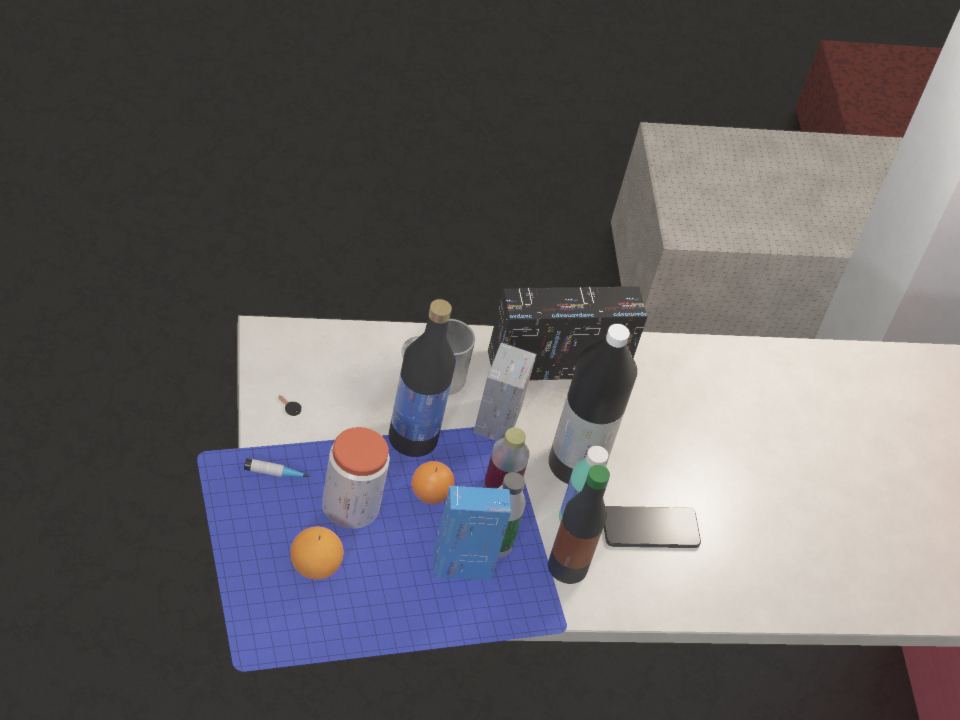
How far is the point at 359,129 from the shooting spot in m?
4.566

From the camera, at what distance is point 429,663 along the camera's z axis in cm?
369.4

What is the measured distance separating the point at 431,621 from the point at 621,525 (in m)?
0.340

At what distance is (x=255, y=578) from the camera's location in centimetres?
281.3

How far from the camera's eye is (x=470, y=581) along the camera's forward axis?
2867 mm

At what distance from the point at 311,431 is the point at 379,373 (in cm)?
16.0

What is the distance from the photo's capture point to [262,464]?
9.578 ft

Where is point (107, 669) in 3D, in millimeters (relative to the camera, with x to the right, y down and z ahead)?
(-670, 557, 3582)

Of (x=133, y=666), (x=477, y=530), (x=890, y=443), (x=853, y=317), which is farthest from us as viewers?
(x=853, y=317)

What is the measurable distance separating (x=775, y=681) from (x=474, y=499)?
1258 mm

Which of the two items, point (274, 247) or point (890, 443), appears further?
point (274, 247)

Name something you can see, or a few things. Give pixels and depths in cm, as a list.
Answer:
- key [291, 406]: 301.4 cm
- bottle [580, 529]: 278.7 cm

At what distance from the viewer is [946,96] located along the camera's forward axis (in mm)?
3460

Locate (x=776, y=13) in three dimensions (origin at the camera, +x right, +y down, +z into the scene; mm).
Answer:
(755, -883, 5071)

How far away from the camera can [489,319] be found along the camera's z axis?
4258 millimetres

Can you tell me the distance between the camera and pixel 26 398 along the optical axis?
12.913 feet

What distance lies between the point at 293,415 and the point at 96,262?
1.325 m
